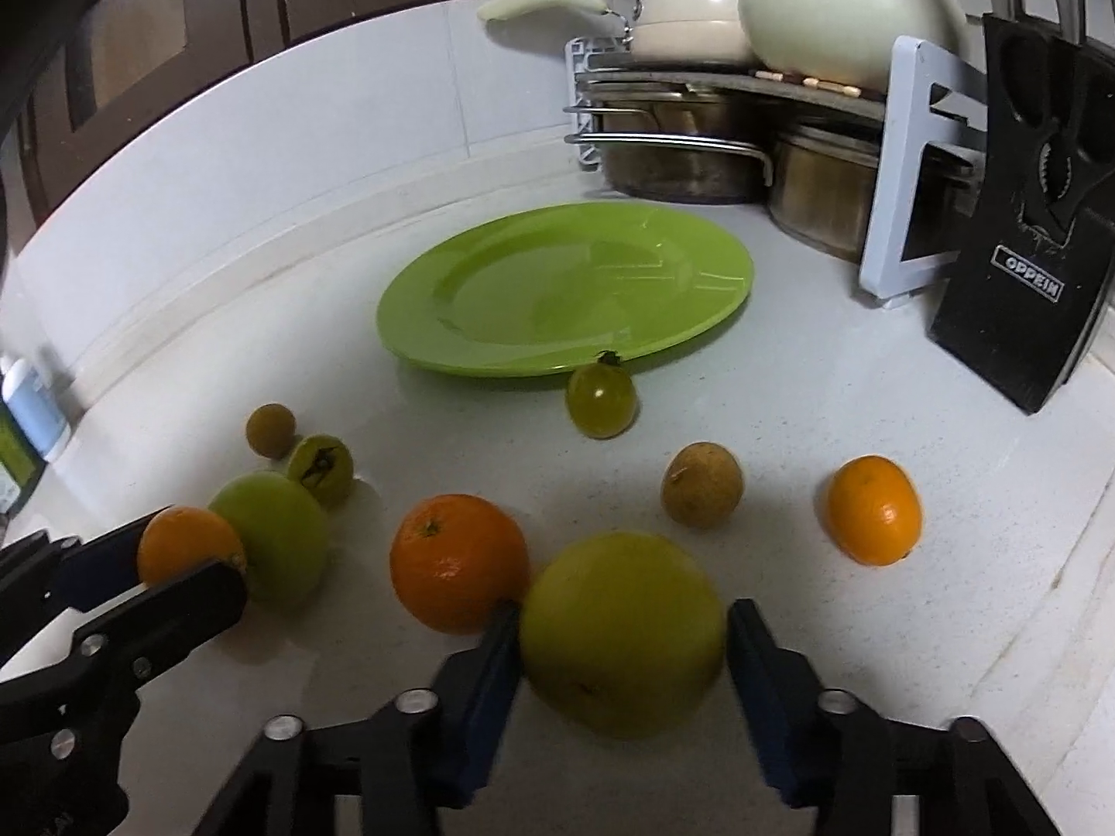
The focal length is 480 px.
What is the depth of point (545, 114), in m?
0.422
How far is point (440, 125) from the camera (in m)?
0.379
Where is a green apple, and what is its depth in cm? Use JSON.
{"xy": [277, 520], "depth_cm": 12.2}
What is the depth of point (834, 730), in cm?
6.8
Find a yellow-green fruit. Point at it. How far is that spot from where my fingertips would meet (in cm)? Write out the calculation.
Where the fingertips would meet: pixel (629, 612), depth ≈ 12.9 cm
Yellow-green fruit: pixel (621, 625), depth ≈ 9.4 cm
Forward = object depth - fingertip depth = 9.4 - 12.9 = -3.5 cm
Right of the fingertips ≈ -0.2 cm
Down from the fingertips ≈ -0.7 cm
Total distance = sqrt(forward^2 + right^2 + down^2) = sqrt((-3.5)^2 + (-0.2)^2 + (-0.7)^2) = 3.6 cm
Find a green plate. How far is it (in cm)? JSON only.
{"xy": [531, 292], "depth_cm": 26.3}
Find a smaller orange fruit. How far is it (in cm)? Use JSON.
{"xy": [871, 505], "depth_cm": 13.2}
